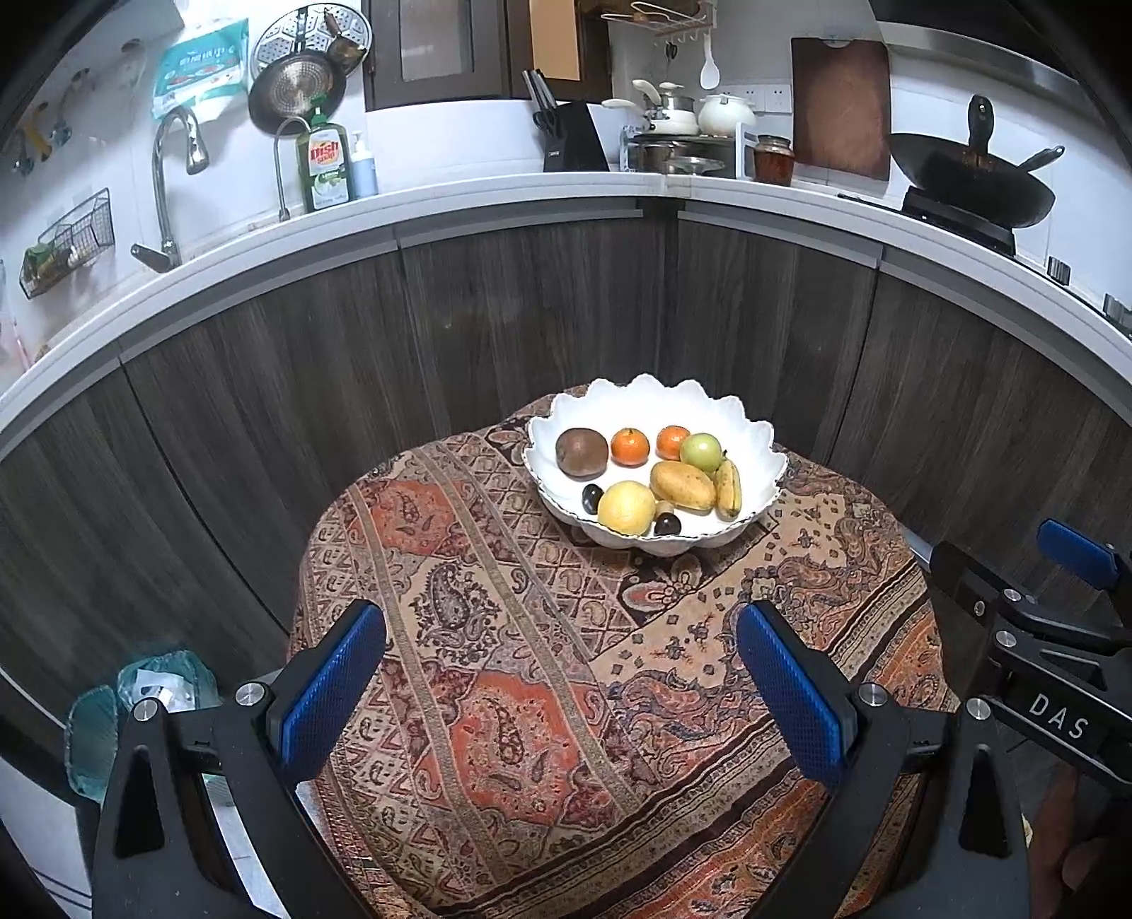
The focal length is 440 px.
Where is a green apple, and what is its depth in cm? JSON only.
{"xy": [702, 452], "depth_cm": 46.5}
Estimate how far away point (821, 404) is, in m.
0.533
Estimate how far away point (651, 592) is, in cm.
38.7
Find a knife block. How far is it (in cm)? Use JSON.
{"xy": [574, 138], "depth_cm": 86.6}
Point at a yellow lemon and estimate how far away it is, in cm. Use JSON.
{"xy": [626, 507], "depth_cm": 40.0}
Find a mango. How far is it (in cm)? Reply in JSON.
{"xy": [681, 486], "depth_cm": 44.2}
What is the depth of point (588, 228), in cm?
58.7
